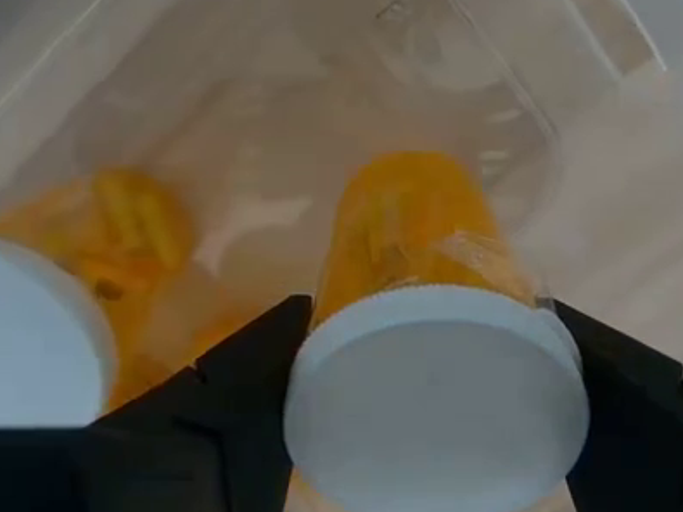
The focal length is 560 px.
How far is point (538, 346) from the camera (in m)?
0.072
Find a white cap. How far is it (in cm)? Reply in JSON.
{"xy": [434, 419], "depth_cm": 7.6}
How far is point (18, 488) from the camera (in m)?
0.035
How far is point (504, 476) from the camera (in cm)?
7.9
